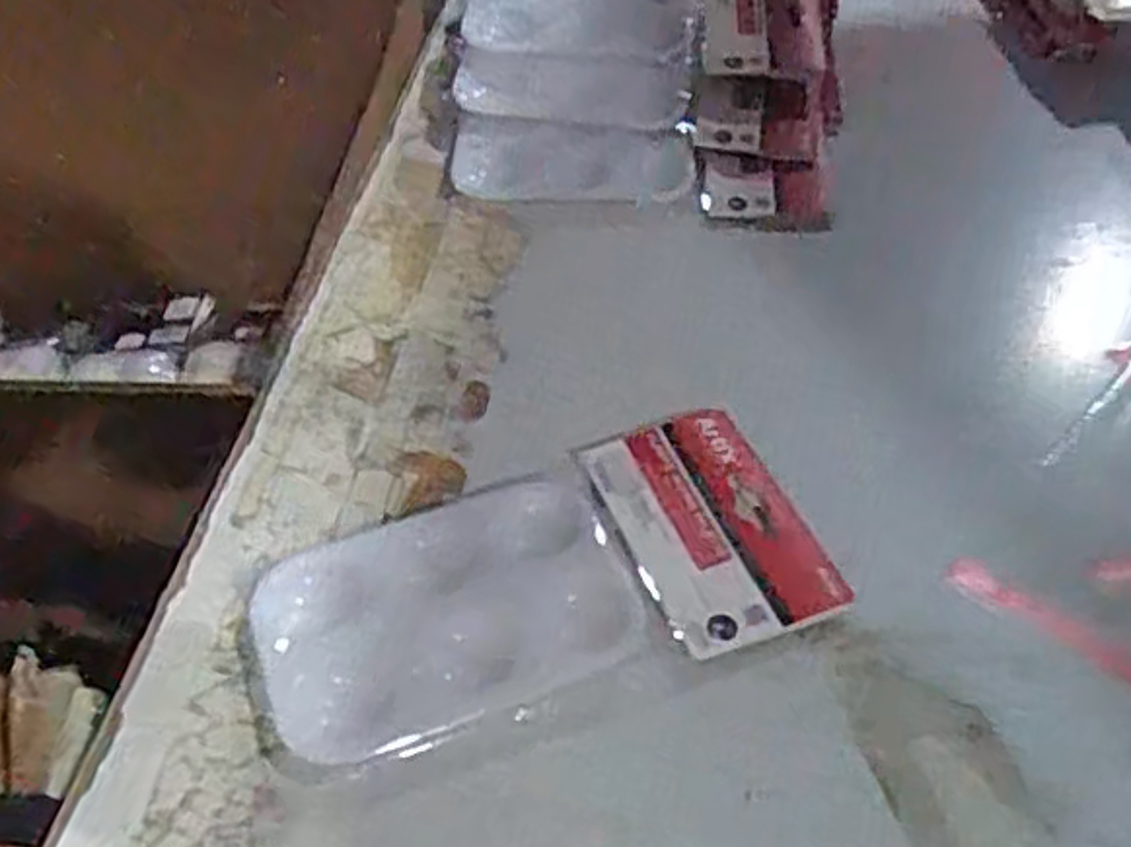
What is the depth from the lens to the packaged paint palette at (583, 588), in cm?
40.1
